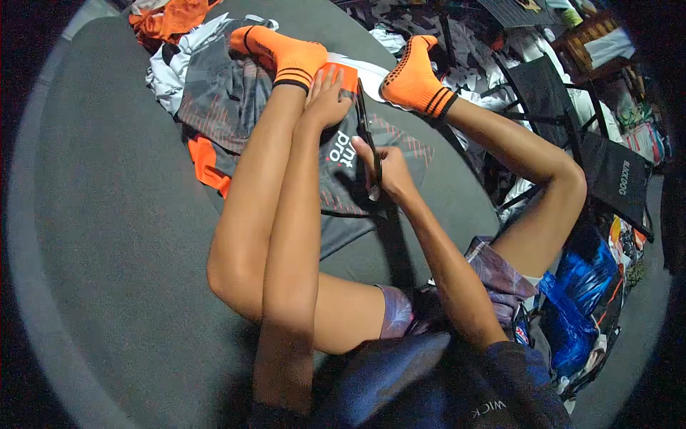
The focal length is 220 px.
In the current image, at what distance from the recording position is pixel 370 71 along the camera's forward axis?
0.38 metres

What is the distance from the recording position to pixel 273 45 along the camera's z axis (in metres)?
0.31

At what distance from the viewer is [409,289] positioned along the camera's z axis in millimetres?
413

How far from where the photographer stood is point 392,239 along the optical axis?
404 mm

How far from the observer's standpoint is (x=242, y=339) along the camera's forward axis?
0.25 metres

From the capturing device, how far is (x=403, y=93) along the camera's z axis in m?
0.36

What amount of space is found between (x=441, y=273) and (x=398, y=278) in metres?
0.13

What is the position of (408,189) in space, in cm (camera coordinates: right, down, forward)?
(9.8, -4.4, 31.6)

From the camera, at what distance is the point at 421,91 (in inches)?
13.72

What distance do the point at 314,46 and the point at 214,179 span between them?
0.34 m

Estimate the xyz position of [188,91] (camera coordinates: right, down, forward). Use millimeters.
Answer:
(-343, -283, 333)

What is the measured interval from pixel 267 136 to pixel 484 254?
0.46 metres

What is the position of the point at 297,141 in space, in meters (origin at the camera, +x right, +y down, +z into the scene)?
(-0.067, -0.114, 0.306)

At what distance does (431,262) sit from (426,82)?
1.096ft

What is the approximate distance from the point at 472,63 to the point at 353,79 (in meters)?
0.86

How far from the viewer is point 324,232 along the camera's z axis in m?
0.40

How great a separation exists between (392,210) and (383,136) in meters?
0.14

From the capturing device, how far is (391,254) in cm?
40.9
